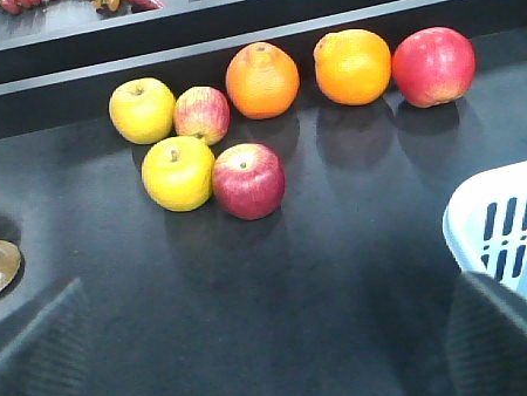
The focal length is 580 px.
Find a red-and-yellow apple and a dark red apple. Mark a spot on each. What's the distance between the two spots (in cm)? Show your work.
Red-and-yellow apple: at (203, 108), depth ≈ 67.8 cm
Dark red apple: at (433, 63), depth ≈ 65.2 cm
Offset across the image ≈ 26.7 cm
Depth offset = 67.8 − 65.2 = 2.6 cm
Total distance = √(offset across the image² + depth offset²) = √(26.7² + 2.6²) = 26.8 cm
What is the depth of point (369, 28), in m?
0.76
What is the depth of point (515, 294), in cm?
11.0
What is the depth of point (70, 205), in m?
0.68
